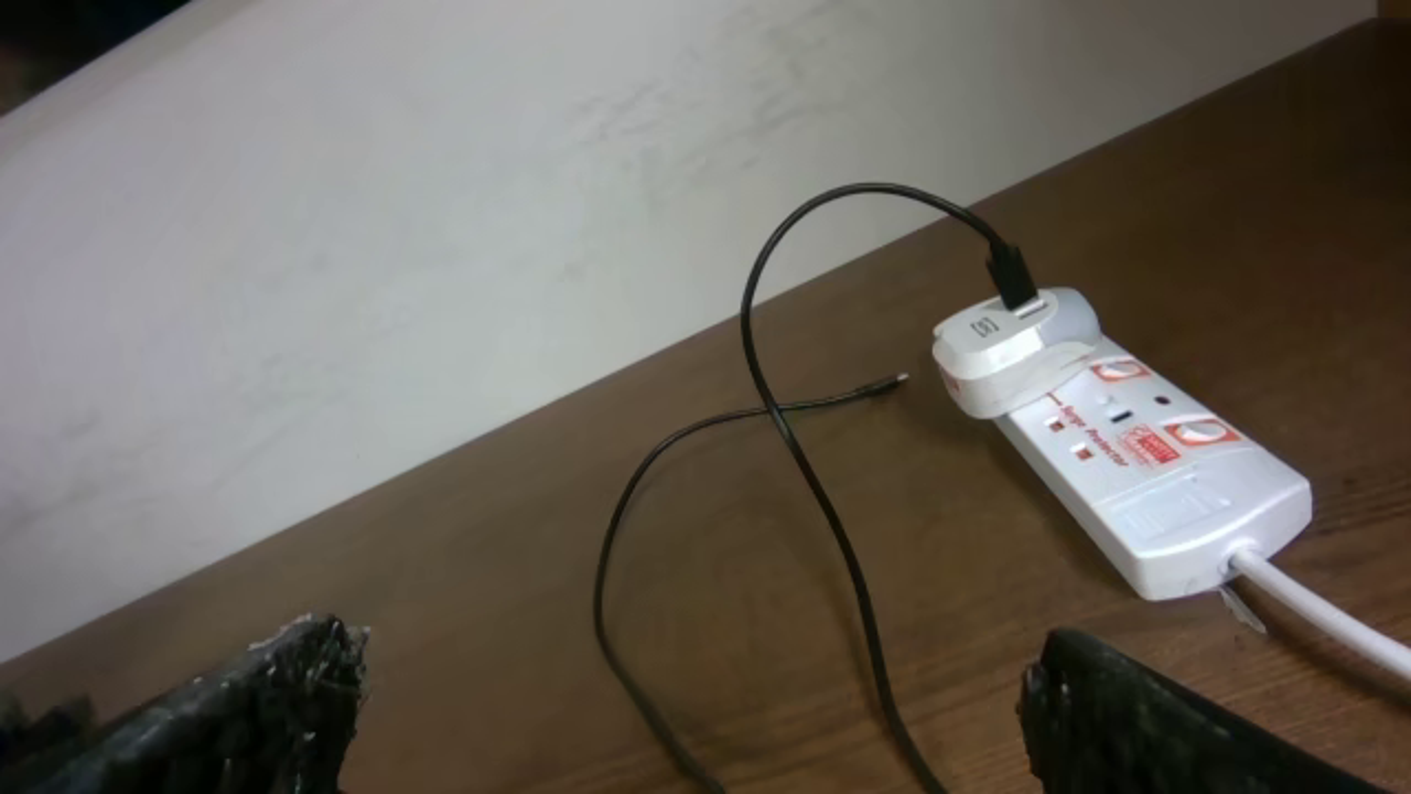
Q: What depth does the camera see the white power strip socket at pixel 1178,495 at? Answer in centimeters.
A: About 25.5 cm.
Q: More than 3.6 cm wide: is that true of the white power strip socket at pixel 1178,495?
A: Yep
